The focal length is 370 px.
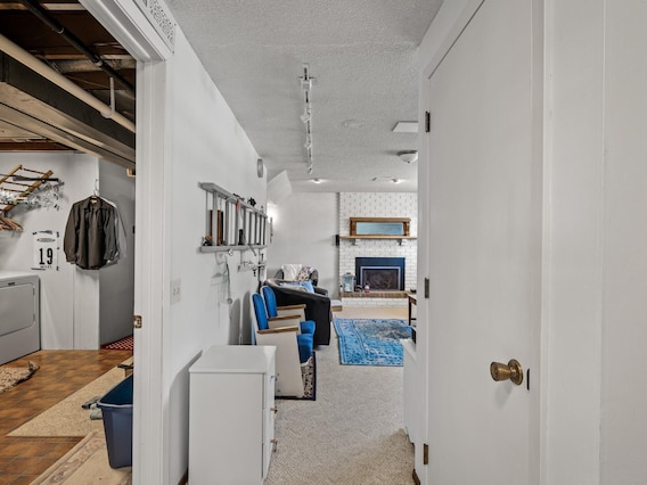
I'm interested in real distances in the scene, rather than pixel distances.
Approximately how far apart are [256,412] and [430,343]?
94cm

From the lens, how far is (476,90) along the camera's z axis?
4.37 ft

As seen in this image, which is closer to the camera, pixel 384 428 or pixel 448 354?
pixel 448 354

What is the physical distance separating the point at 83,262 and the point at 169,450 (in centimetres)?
288

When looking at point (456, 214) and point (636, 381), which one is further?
point (456, 214)

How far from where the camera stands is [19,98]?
2.24 meters

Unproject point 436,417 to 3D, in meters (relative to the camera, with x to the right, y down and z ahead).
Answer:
(0.51, 0.79, 1.70)

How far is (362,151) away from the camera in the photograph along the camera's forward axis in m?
4.65

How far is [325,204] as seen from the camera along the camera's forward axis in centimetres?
844

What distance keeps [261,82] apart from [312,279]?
5330mm

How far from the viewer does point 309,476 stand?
2077 mm

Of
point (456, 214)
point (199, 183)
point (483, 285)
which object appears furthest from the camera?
point (199, 183)

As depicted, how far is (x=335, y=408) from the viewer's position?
9.70ft

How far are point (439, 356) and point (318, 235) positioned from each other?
677 centimetres

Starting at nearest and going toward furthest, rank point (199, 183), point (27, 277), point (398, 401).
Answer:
point (199, 183) → point (398, 401) → point (27, 277)

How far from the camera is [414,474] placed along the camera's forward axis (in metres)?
2.07

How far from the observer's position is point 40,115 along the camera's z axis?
255 cm

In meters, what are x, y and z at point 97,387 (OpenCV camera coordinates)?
(-1.93, 1.24, 3.13)

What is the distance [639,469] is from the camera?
77cm

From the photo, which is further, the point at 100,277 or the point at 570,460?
the point at 100,277

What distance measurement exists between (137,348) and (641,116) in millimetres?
1912

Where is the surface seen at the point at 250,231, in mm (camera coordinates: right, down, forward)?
(-822, -121, 4150)

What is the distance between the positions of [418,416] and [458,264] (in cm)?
96
